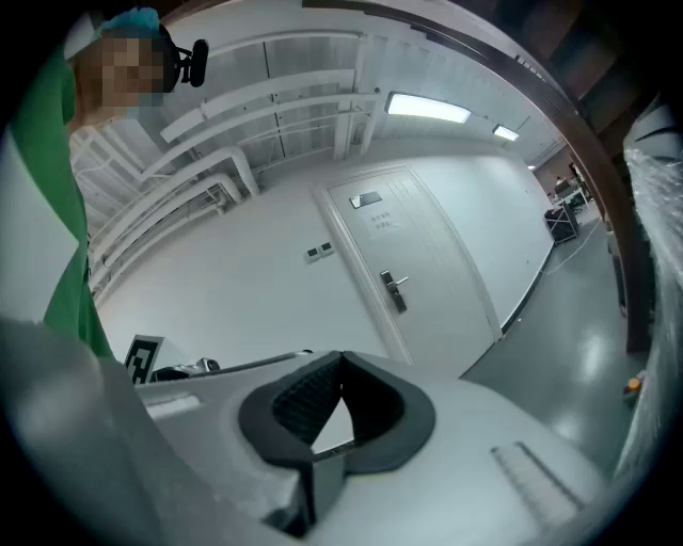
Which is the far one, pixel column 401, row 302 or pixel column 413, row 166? pixel column 413, row 166
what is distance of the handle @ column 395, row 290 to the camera approximately 116.3 centimetres
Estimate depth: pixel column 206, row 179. approximately 88.0 centimetres
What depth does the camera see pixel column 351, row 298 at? approximately 111.5 centimetres
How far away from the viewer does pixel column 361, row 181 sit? approximately 137.3 centimetres
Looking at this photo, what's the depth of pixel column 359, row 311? approximately 109.8 centimetres
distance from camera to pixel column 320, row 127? approximately 105.4 centimetres
